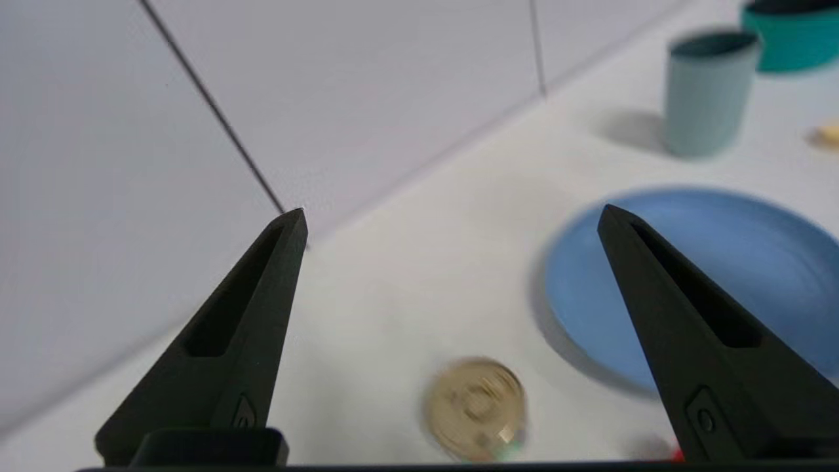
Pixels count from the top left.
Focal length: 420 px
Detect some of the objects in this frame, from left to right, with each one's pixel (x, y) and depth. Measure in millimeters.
1. round tin can: [475, 409], 272 mm
2. light blue cup: [710, 75], 362 mm
3. blue plate: [783, 268], 301 mm

